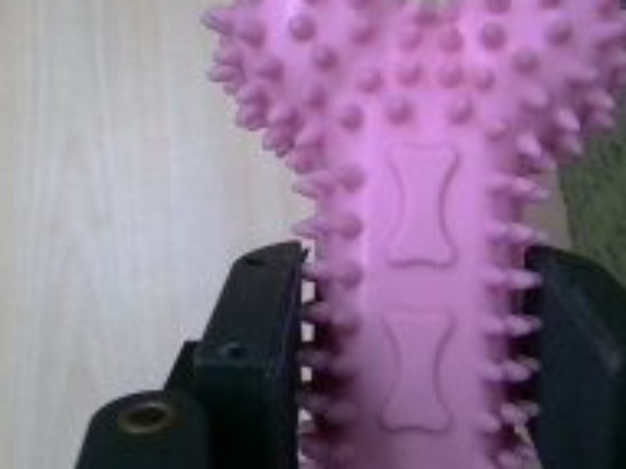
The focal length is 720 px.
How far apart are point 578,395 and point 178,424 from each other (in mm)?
42

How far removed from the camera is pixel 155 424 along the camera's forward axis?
0.220 ft

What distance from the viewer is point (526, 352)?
0.088 metres

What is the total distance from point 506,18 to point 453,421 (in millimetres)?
46

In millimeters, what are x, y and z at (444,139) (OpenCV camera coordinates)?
(15, -11, 81)

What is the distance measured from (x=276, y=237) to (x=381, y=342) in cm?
17.7

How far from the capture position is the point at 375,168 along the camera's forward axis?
3.23 inches

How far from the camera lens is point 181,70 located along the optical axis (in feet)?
0.908

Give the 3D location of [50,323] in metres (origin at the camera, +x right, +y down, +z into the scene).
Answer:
(-0.094, 0.032, 0.258)

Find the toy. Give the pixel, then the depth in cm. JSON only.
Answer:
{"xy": [427, 182], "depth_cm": 8.0}

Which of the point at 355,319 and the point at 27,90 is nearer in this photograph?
the point at 355,319

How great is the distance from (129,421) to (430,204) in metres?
0.039

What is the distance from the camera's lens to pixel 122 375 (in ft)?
0.819

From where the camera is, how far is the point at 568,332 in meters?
0.078

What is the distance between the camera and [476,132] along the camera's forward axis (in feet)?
0.264

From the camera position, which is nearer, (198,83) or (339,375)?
(339,375)

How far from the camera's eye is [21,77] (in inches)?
11.26
